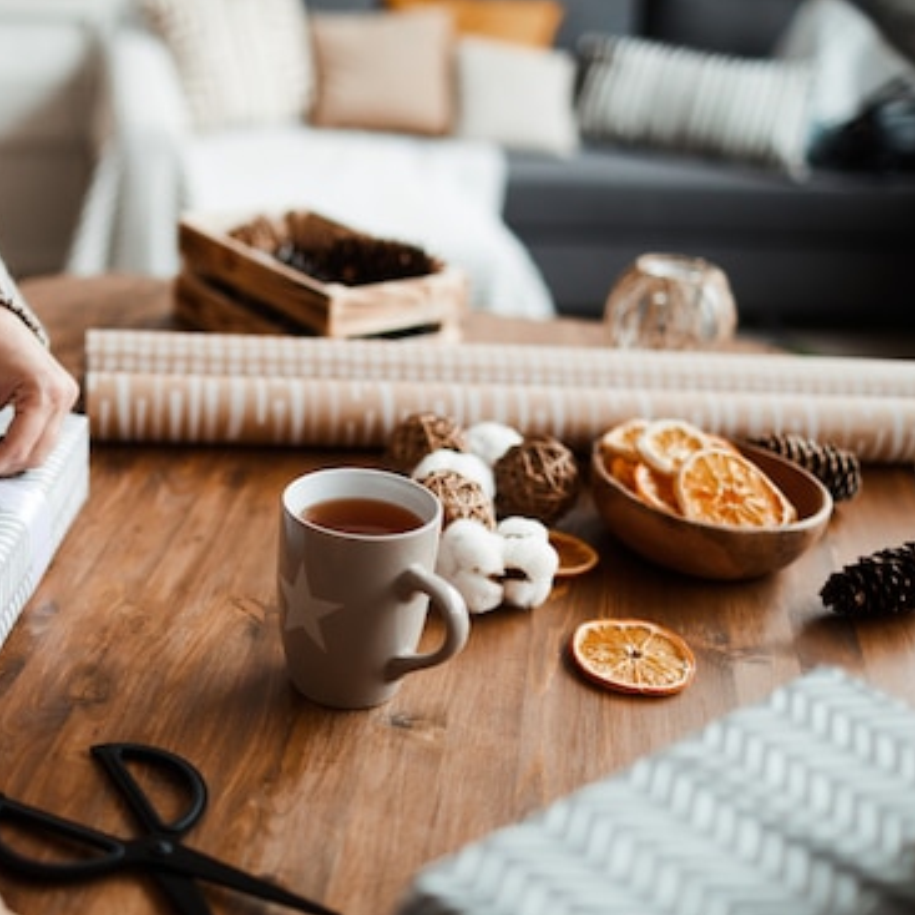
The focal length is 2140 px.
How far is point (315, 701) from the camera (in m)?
1.324
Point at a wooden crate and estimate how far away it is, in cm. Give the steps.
Location: (297, 295)
Edge pixels: (183, 273), (462, 317)
Size in pixels = √((462 − 183)² + (317 − 273)²) = 282 px
Physical size ≈ 23.7 cm
Distance = focal length × physical size / size in pixels = 2140 × 23.7 / 282 = 179.9 cm
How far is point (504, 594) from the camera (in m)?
1.420
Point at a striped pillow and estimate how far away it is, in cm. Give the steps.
Location: (694, 100)
Edge pixels: (582, 81), (806, 120)
Size in pixels = √((806 − 582)² + (120 − 81)²) = 227 px
Physical size ≈ 44.5 cm
Distance = focal length × physical size / size in pixels = 2140 × 44.5 / 227 = 419.5 cm
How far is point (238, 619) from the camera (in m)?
1.408
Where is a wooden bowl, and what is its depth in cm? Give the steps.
Location: (709, 537)
Edge pixels: (602, 519), (826, 527)
Size in pixels = √((826 − 602)² + (527 − 519)²) = 224 px
Physical size ≈ 15.2 cm
Distance = focal length × physical size / size in pixels = 2140 × 15.2 / 224 = 145.2 cm
